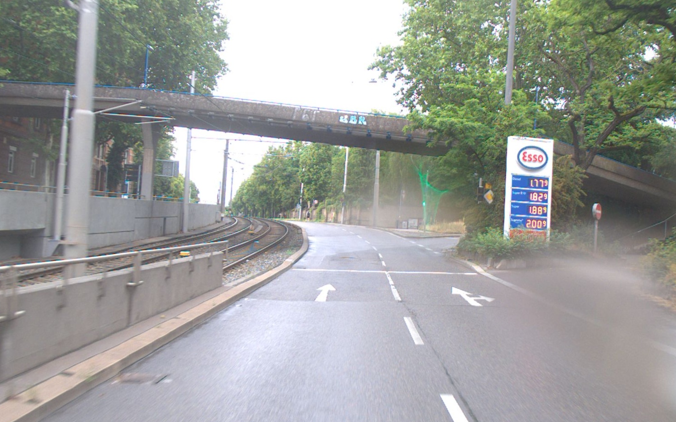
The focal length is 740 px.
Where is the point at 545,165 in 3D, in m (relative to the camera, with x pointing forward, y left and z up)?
(28.47, -8.03, 1.66)

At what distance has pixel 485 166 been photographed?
102 ft

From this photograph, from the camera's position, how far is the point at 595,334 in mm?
11068

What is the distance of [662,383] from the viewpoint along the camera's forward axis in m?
7.58

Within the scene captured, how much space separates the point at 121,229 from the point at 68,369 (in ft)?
93.5

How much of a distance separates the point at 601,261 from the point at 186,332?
2264cm

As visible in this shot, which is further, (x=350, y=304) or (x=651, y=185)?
(x=651, y=185)

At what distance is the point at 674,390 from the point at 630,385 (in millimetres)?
405

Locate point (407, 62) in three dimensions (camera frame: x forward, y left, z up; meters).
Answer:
(39.36, -3.73, 7.49)

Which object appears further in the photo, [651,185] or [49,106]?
[651,185]

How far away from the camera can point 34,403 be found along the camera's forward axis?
5671 mm

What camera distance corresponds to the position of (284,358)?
8.48m

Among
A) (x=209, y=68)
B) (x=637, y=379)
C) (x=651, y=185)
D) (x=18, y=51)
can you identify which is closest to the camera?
(x=637, y=379)

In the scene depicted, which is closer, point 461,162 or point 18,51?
point 461,162

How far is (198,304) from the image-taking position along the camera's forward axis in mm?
12302

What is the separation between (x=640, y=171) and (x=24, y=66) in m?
38.9

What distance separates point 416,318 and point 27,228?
56.5 feet

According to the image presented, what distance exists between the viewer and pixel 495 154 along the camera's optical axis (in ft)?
96.5

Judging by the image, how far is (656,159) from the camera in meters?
40.9

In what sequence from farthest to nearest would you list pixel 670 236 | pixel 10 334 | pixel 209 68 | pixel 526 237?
pixel 209 68 → pixel 526 237 → pixel 670 236 → pixel 10 334

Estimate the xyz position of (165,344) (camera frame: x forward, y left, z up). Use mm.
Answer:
(9122, 2120, -1574)

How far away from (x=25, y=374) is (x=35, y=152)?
153ft

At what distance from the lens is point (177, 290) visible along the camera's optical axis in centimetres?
1176
